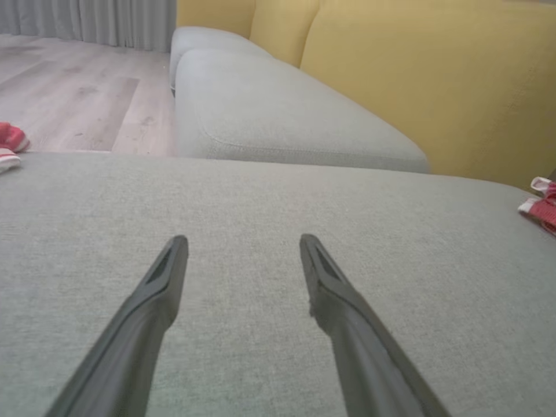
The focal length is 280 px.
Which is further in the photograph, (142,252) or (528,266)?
(528,266)

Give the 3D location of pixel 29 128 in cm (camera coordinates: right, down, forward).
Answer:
(-102.1, -33.4, 104.2)

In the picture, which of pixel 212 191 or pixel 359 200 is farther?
pixel 359 200

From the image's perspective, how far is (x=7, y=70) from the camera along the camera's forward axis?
1599 millimetres

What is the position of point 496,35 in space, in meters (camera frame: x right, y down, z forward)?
(0.458, -0.364, 0.640)

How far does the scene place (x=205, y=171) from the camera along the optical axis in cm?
32.6

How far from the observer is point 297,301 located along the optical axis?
188 millimetres

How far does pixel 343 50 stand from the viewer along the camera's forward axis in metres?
1.161

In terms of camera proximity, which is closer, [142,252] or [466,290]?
[142,252]

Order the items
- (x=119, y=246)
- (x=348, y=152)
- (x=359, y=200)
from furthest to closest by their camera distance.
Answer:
(x=348, y=152), (x=359, y=200), (x=119, y=246)

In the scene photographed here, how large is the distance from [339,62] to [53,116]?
50.37 inches

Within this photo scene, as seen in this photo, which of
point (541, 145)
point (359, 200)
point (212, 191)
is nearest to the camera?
point (212, 191)

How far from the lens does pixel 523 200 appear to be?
487 mm

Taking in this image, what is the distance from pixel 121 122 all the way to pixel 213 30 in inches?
46.33

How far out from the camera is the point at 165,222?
22.2 cm

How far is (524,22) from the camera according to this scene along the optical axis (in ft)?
1.986

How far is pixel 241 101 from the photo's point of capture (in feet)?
2.151

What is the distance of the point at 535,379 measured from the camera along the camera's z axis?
188 mm

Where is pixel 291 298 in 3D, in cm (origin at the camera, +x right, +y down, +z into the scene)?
(0.9, 6.0, 18.9)

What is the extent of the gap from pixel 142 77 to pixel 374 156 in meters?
2.040

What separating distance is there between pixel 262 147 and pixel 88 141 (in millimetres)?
934

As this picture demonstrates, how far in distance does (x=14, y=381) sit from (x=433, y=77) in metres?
0.932

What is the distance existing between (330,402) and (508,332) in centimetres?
15.7
